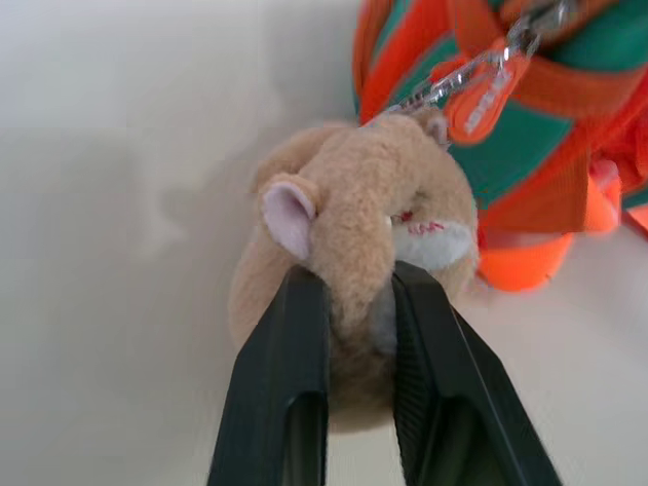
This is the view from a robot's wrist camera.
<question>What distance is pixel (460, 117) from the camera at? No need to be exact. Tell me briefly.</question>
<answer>In this image, the depth of pixel (460, 117) is roughly 10 cm.</answer>
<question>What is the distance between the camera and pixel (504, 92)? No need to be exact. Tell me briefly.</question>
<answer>Pixel (504, 92) appears at a camera distance of 9 cm.</answer>
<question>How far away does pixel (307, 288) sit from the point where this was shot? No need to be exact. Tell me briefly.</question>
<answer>From the viewpoint of this photo, pixel (307, 288) is 7 cm away.</answer>
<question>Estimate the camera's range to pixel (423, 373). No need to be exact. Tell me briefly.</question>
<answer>From the viewpoint of this photo, pixel (423, 373) is 6 cm away.</answer>
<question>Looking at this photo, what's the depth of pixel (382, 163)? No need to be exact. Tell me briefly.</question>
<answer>Pixel (382, 163) sits 8 cm from the camera.</answer>
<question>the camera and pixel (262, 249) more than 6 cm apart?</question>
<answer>yes</answer>
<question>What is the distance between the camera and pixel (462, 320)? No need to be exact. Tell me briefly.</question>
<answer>The camera sees pixel (462, 320) at a depth of 7 cm.</answer>
